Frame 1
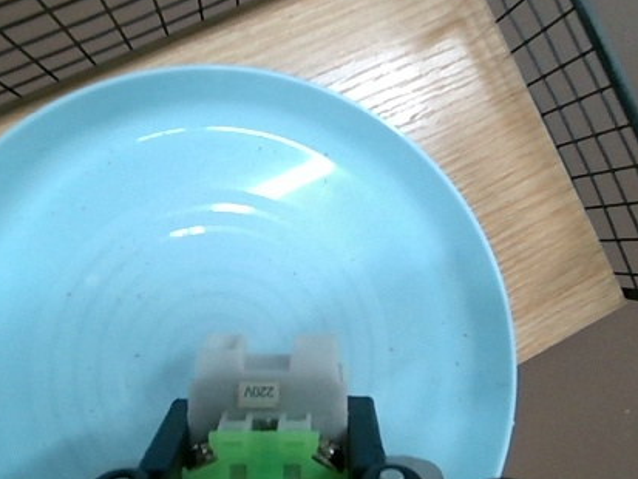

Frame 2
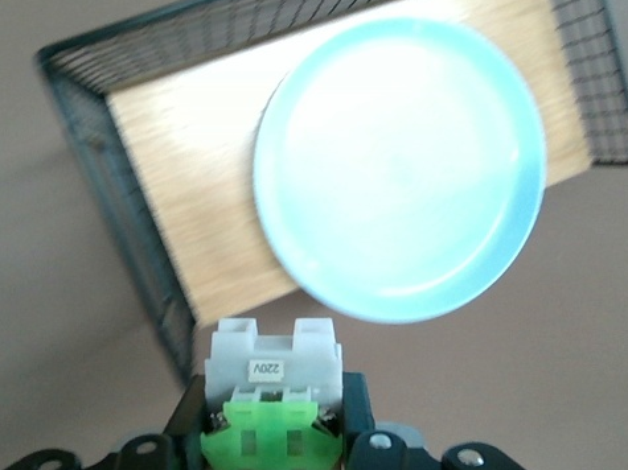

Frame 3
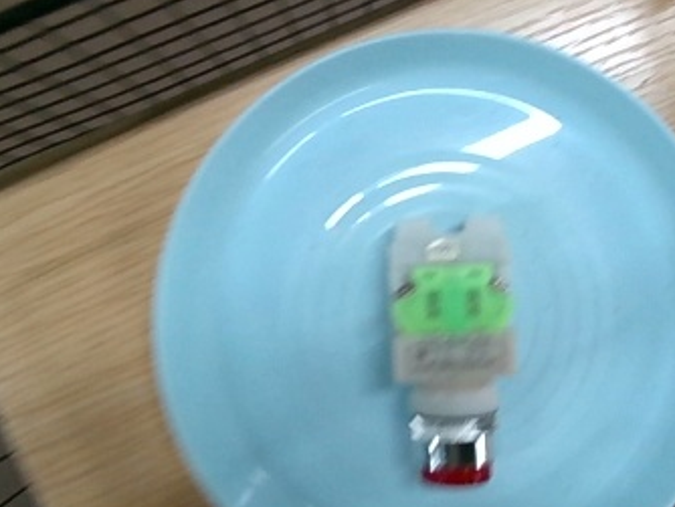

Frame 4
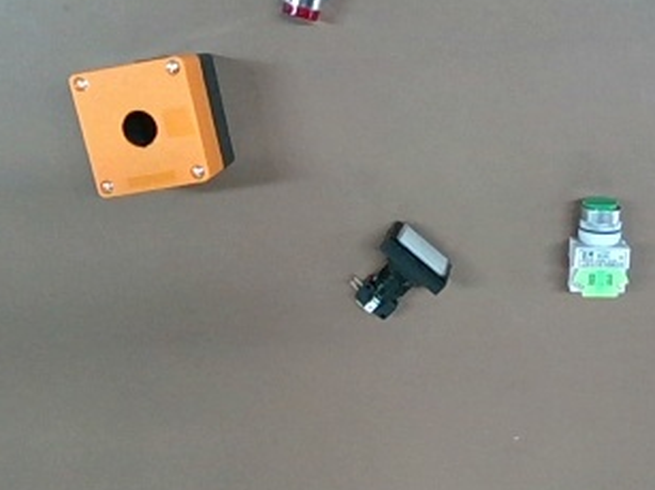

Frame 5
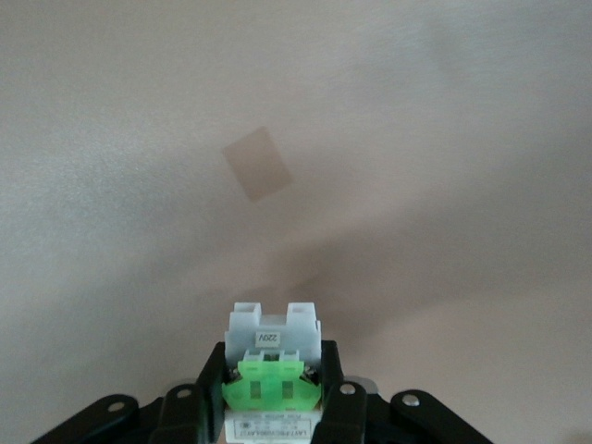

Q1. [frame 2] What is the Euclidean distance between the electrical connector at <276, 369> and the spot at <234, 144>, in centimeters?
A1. 19.3

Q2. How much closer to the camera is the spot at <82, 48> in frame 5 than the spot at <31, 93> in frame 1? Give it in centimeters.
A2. 2.7

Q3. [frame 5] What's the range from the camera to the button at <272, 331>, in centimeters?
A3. 13.4

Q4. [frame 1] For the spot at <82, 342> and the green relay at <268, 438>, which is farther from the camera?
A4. spot at <82, 342>

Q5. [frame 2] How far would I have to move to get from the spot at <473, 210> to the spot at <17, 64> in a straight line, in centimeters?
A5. 38.3

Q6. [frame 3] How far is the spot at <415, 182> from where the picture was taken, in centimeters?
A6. 26.2

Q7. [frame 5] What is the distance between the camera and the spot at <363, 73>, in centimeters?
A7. 16.4

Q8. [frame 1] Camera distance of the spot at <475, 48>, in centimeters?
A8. 21.1

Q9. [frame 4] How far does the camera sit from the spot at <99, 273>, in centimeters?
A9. 61.6

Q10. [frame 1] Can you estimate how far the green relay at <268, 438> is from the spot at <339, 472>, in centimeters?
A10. 1.7

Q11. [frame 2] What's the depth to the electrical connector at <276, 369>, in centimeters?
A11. 13.5

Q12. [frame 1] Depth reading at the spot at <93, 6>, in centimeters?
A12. 16.1

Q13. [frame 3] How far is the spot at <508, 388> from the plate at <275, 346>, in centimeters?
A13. 8.0

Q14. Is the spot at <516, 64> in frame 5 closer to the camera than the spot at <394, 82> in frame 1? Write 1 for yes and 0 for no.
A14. 1

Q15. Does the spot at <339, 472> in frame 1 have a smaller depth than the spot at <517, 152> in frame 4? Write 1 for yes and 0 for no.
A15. 1

